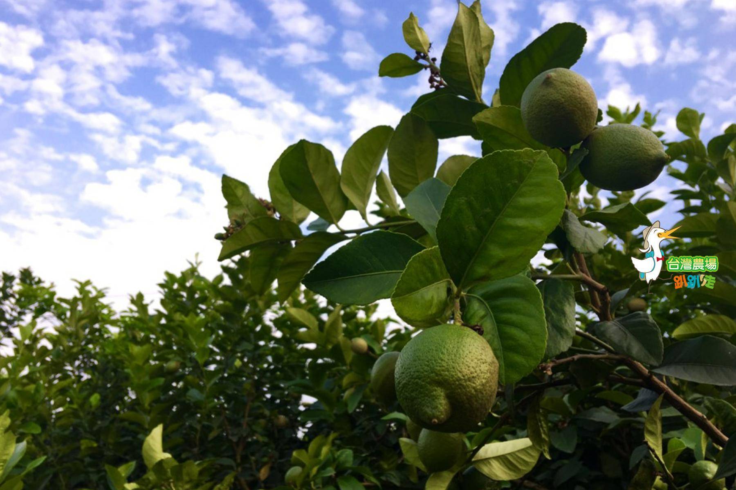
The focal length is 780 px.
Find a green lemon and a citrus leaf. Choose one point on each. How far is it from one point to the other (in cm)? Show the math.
Green lemon: at (447, 378), depth: about 46.3 cm
Citrus leaf: at (499, 215), depth: about 48.6 cm
Gap in the image plane: about 10.3 cm
Depth gap = 48.6 - 46.3 = 2.3 cm
Distance = sqrt(gap in the image plane^2 + depth gap^2) = sqrt(10.3^2 + 2.3^2) = 10.6 cm
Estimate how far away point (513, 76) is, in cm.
71.6
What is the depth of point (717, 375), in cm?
66.8
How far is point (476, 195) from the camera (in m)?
0.48
